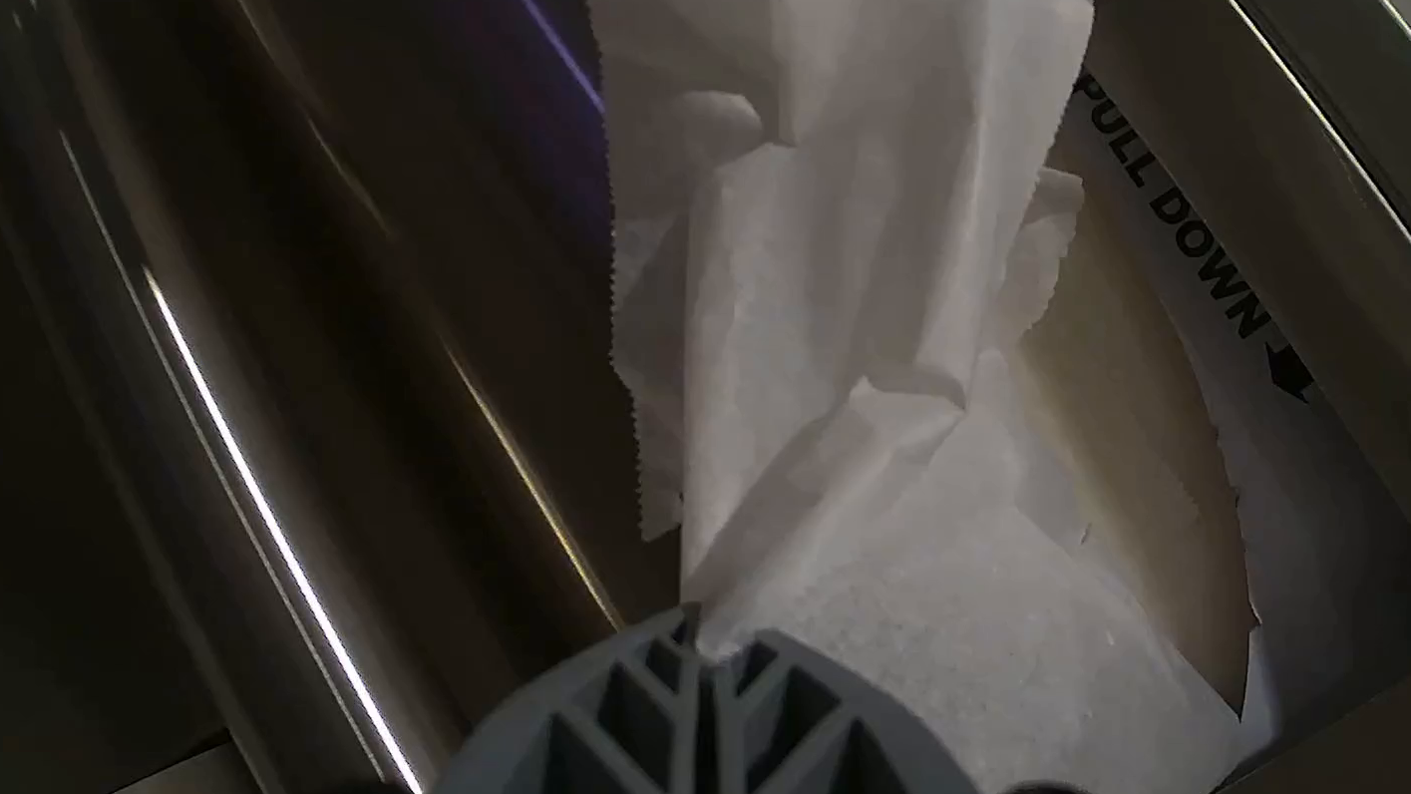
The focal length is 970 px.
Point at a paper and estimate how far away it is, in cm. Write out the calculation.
Location: (841, 35)
Opposite edges: (614, 203), (1075, 74)
Apparent size = √((1075 − 614)² + (203 − 74)²) = 479 px
True size ≈ 7.4 cm
Distance from the camera = focal length × true size ÷ apparent size = 970 × 7.4 ÷ 479 = 15.0 cm
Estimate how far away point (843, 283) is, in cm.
13.3
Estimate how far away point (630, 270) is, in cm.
15.6
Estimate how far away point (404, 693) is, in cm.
17.1
